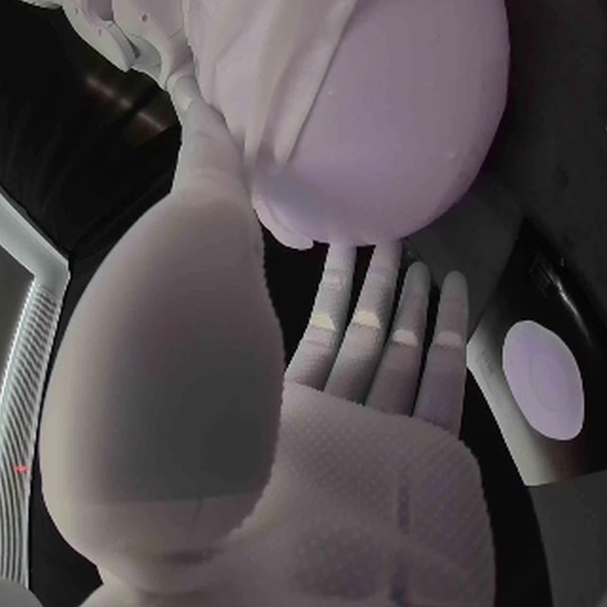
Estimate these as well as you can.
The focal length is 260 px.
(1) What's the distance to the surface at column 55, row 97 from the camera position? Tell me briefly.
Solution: The distance between the lens and the surface at column 55, row 97 is 23.1 inches.
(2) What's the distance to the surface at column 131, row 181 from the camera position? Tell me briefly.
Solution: The distance between the lens and the surface at column 131, row 181 is 38.5 inches.
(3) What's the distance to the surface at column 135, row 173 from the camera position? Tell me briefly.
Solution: The distance between the lens and the surface at column 135, row 173 is 37.9 inches.
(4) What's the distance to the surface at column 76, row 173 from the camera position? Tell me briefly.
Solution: The distance between the lens and the surface at column 76, row 173 is 32.7 inches.
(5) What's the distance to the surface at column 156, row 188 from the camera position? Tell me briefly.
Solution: The distance between the lens and the surface at column 156, row 188 is 39.6 inches.
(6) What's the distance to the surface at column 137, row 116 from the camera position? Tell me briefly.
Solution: The distance between the lens and the surface at column 137, row 116 is 32.0 inches.
